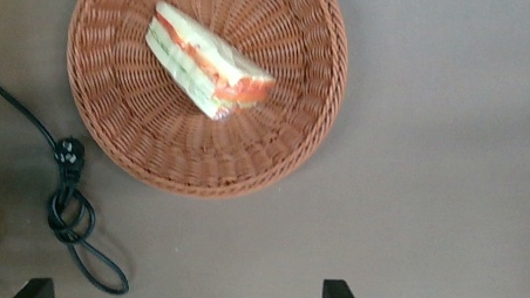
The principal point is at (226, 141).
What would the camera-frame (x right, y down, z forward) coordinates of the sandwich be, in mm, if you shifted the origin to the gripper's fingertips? (-7, -122, 257)
